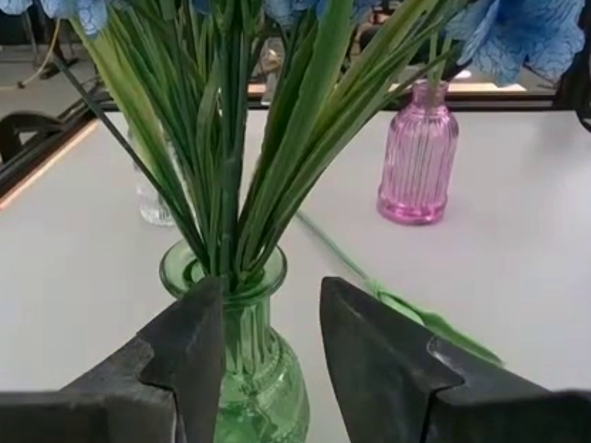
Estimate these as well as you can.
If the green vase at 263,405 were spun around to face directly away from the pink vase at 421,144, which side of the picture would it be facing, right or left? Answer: left
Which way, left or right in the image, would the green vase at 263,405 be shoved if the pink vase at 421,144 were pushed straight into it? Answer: left
